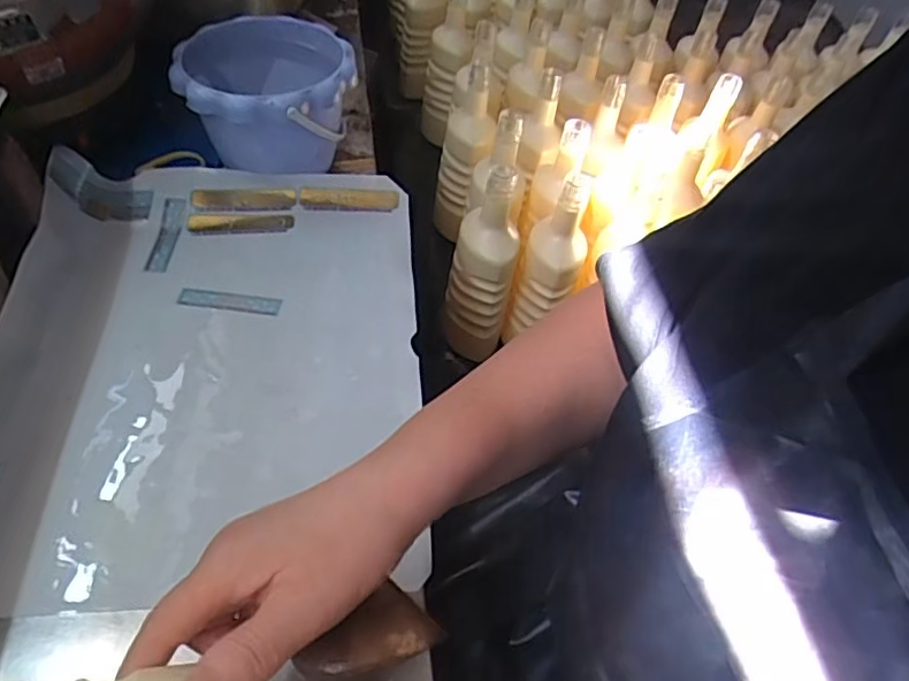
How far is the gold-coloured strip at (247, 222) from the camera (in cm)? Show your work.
Endpoints: (187, 224), (294, 224)
True size ≈ 9.7 cm
Size in the image = 294 − 187 = 107 px
Focal length ≈ 650 px
Distance = focal length × true size / size in the image = 650 × 9.7 / 107 = 58.9 cm
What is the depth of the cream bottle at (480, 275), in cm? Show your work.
Endpoints: (505, 165), (464, 358)
True size ≈ 22.9 cm
Size in the image = √((505 − 464)² + (358 − 165)²) = 197 px
Distance = focal length × true size / size in the image = 650 × 22.9 / 197 = 75.6 cm
